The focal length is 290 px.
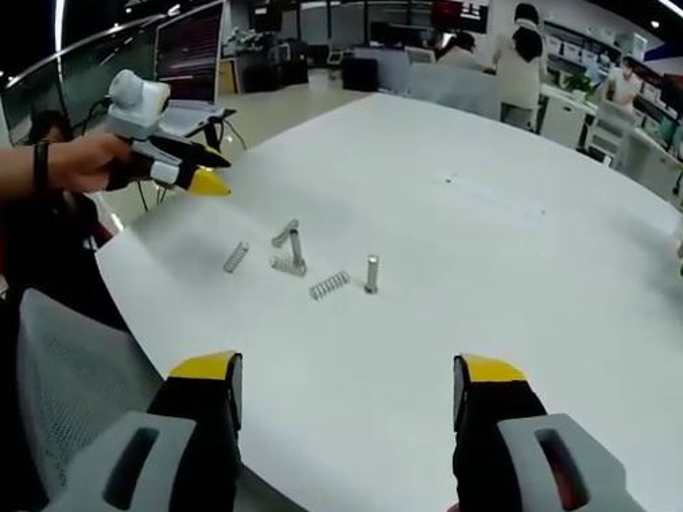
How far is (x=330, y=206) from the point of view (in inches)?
19.32

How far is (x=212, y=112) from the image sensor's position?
0.481 metres

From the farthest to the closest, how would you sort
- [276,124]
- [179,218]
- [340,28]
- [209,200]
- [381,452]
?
[340,28], [276,124], [209,200], [179,218], [381,452]

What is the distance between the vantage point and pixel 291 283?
372mm

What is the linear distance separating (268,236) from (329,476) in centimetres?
34.8

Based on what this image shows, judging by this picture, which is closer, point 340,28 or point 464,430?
point 464,430

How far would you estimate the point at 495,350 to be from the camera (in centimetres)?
28.8

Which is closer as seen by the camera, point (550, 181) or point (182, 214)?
point (182, 214)

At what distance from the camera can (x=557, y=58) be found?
284.7cm

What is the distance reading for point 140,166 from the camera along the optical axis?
0.857 feet

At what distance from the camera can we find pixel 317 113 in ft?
10.528

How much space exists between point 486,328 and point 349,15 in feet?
18.961

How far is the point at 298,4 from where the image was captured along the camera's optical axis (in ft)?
12.885

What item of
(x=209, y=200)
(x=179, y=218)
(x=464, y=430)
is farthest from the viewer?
(x=209, y=200)

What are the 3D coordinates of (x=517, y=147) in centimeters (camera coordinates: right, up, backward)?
(54.7, 32.5, -71.1)

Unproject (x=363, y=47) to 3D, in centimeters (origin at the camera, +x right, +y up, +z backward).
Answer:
(35.7, 339.5, -375.8)

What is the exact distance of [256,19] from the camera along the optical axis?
378.3 cm

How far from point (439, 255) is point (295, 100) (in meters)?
4.200

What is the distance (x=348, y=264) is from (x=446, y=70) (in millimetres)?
1154

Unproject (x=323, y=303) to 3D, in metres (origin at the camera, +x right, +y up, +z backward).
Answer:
(-0.021, -0.059, -0.349)

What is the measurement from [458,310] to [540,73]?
2428 mm

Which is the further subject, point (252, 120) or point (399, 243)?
point (252, 120)

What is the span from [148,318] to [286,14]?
20.432ft
